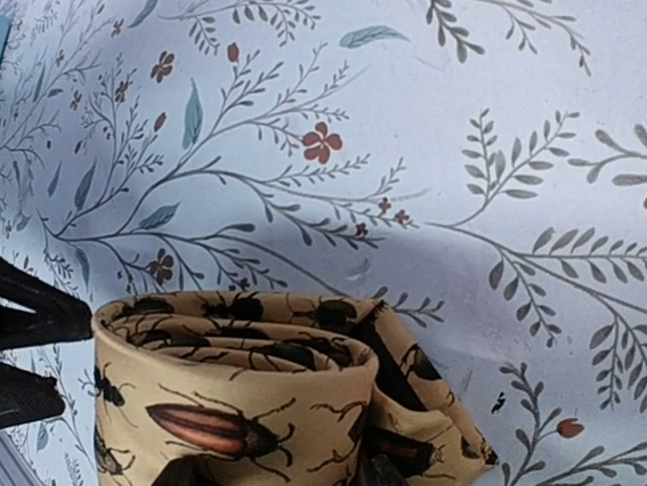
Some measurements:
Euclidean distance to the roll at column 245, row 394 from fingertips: 3 centimeters.
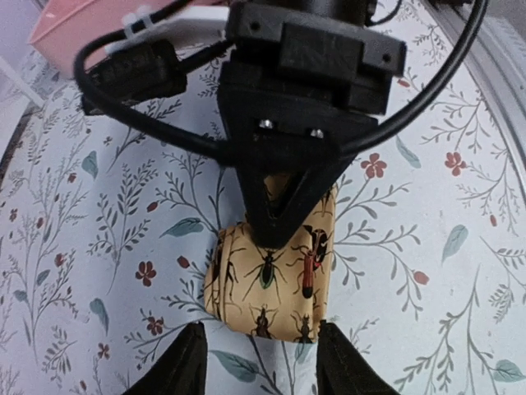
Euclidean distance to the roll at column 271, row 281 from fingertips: 3 centimeters.
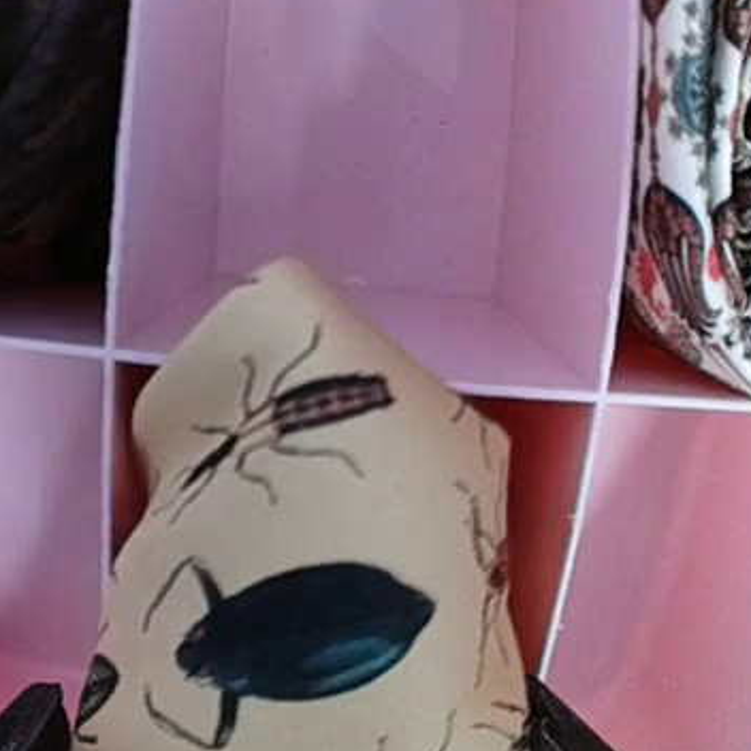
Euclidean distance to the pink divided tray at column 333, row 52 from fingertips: 12 centimeters.
